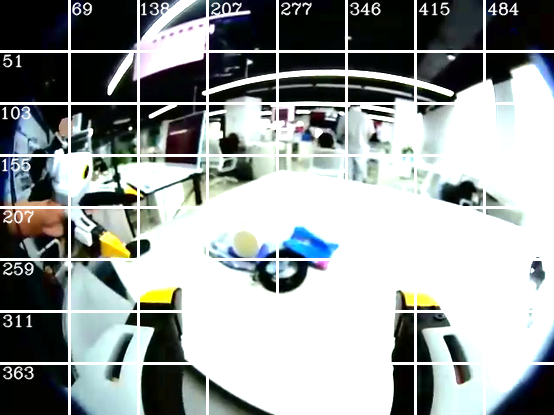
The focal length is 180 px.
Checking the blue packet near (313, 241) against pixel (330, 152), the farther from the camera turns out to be pixel (330, 152).
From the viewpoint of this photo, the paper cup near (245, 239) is 392 mm away.
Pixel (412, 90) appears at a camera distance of 3260 mm.
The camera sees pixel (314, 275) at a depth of 377 mm.
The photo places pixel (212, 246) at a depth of 438 mm.
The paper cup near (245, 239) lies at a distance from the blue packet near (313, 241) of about 169 mm.
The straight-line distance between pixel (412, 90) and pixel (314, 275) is 5605 mm.
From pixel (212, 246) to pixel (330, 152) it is 2135 mm.
